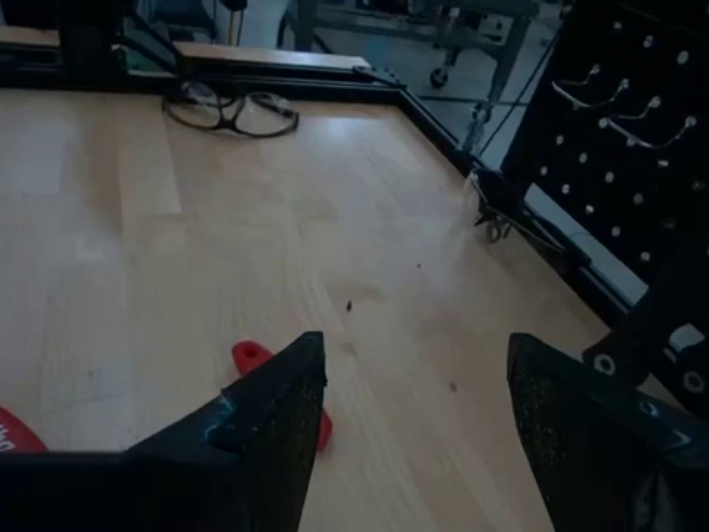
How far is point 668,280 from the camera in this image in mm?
250

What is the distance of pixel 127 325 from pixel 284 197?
7.31 inches

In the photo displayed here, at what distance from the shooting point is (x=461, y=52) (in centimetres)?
330.2

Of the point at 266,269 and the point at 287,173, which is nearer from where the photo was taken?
the point at 266,269

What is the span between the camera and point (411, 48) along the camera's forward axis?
3271 millimetres

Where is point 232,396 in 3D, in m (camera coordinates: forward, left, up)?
(0.072, 0.018, -0.020)

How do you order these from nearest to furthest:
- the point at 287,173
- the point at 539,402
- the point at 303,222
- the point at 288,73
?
the point at 539,402
the point at 303,222
the point at 287,173
the point at 288,73

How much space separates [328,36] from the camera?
2776mm

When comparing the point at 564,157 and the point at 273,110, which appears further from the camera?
the point at 273,110

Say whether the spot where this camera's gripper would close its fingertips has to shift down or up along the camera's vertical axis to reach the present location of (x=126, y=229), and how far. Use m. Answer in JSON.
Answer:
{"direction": "up", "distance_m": 0.046}

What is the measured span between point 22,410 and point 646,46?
1.515ft

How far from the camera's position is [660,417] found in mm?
64

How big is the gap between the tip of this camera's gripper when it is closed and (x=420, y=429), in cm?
18.3

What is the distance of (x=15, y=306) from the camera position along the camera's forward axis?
287 millimetres

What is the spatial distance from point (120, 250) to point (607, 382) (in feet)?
1.098

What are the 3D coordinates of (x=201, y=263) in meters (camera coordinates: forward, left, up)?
(0.345, 0.109, 0.002)

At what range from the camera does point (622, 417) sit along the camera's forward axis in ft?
0.212

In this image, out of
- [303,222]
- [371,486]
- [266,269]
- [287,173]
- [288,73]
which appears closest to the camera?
[371,486]

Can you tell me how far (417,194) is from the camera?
0.483m

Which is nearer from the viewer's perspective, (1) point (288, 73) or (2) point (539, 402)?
(2) point (539, 402)

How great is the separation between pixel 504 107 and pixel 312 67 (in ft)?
9.210

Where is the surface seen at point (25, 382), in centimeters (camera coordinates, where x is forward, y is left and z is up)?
(25.2, 17.1, -6.0)

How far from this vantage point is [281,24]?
2131mm

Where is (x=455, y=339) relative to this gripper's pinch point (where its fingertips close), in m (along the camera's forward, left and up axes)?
(0.227, -0.058, -0.032)

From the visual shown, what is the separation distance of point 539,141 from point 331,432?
1.110 ft

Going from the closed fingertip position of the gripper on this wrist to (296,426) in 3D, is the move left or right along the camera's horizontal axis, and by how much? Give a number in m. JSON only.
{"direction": "left", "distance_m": 0.023}

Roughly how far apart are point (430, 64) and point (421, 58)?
77 millimetres
